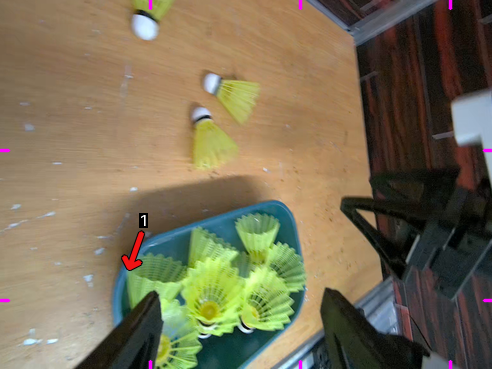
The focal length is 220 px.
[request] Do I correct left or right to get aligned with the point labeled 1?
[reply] Left.
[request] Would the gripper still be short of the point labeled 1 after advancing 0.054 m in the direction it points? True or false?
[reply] True.
